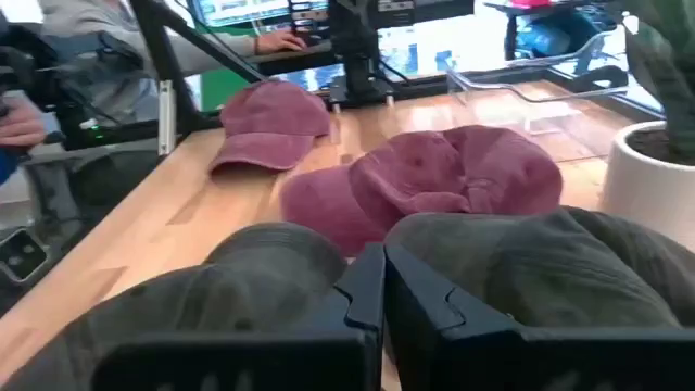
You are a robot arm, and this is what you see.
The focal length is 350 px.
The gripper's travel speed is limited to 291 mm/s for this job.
Query: Estimate, in the real 3D scene, the distance from the grey cap at 543,261 to the surface at 419,279. Reply in plain English.
Result: Estimated: 13.5 centimeters.
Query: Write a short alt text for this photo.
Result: Dark greenish-grey and maroon caps lie on a wooden table in front of a black gripper.
Query: Need the farther of the surface at 508,99 and the grey cap at 543,261 from the camera. Reply in plain English.
Result: The surface at 508,99 is further away.
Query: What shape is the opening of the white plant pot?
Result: Round
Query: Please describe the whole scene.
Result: Several fabric caps, some maroon and some dark greenish-grey, rest on a light wooden tabletop, with a black gripper reaching in from the bottom. A plant in a white pot stands on the right. Behind the table are screens, black equipment and part of a person whose hand rests on a desk.
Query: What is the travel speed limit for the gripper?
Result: 291 mm/s
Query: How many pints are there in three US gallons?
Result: There are 24 US pints in three US gallons.
Query: How far into the scene is the surface at 419,279, counting from the camera? Reply in plain English.
Result: The camera is 7.8 centimeters from the surface at 419,279.
